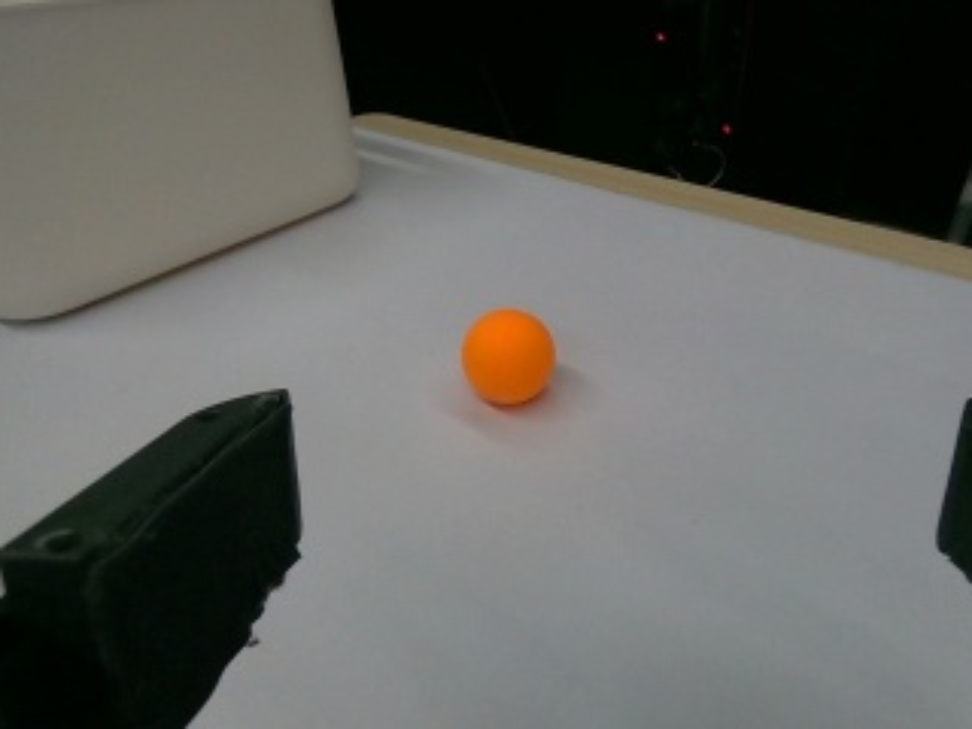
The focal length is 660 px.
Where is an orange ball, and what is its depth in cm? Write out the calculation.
Position in the image: (511, 350)
Edge pixels: (463, 356), (554, 356)
Size in pixels = 554 - 463 = 91 px
Real size ~ 3.7 cm
Depth = focal length * real size / size in pixels = 660 * 3.7 / 91 = 26.8 cm
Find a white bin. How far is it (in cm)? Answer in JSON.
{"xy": [129, 126], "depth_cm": 34.1}
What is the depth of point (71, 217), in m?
0.337
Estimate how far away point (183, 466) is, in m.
0.061
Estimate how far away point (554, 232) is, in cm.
42.9
